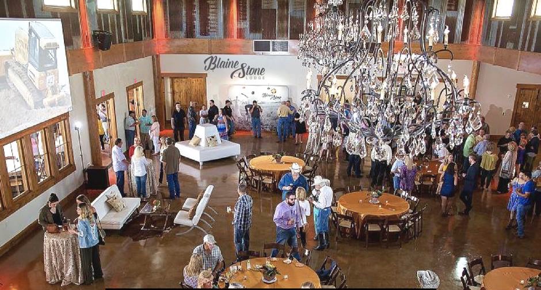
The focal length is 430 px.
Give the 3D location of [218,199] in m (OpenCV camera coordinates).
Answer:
(-1.21, 1.26, 10.04)

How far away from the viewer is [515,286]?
5.60 m

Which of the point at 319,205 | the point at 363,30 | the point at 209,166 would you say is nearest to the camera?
the point at 363,30

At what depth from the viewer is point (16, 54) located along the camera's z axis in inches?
308

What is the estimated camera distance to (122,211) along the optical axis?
8.47 meters

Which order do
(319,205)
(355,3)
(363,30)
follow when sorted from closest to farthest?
(363,30) → (319,205) → (355,3)

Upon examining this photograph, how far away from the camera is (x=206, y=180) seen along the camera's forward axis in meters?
11.3

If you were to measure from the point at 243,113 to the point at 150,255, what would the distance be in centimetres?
983

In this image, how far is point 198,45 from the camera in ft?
53.4

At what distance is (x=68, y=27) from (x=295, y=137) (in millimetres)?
8342

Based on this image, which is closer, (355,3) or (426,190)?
(426,190)

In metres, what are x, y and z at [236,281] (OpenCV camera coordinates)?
(-0.43, 1.73, 5.48)

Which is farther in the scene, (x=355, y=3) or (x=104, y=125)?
(x=355, y=3)

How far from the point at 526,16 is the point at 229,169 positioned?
9152mm

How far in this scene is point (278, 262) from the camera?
19.4 feet

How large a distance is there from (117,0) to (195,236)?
7.67 m

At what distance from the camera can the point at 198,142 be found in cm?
1291

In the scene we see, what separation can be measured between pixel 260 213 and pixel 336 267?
3535 millimetres

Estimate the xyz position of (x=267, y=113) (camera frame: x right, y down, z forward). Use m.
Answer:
(-0.12, -1.21, 16.66)

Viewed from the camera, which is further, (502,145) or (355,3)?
(355,3)

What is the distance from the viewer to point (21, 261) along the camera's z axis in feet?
24.2

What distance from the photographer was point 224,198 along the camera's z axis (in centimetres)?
1008

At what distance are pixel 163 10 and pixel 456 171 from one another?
1188 cm
